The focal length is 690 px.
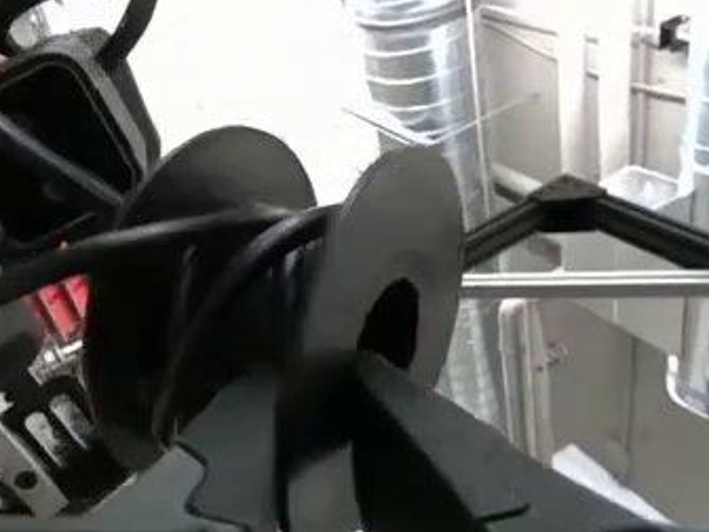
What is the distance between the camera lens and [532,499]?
2.52 inches

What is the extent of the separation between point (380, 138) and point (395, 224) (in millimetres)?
2940

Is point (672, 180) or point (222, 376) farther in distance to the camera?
point (672, 180)

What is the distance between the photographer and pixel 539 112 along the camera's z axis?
271.7cm

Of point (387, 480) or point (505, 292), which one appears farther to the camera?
point (505, 292)

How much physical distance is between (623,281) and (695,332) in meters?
1.357

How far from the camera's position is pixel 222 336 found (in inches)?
4.47

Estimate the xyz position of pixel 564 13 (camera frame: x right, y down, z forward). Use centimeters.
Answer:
(64.6, -79.2, 226.4)

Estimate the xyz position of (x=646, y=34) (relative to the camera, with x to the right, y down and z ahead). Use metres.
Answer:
(0.857, -0.690, 2.189)

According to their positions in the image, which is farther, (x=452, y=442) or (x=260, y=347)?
(x=260, y=347)

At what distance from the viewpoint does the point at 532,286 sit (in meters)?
0.745

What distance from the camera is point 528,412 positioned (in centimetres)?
295.4

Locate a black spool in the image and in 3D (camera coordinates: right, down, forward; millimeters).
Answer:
(262, 279), at (-15, 2, 111)

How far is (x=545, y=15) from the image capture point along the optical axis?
2476 mm

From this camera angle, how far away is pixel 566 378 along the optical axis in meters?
2.860

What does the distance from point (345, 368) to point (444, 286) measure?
36 mm

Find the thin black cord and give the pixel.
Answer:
(176, 235)

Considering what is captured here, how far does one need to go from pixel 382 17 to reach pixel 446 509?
106.40 inches

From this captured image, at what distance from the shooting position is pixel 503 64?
9.064ft
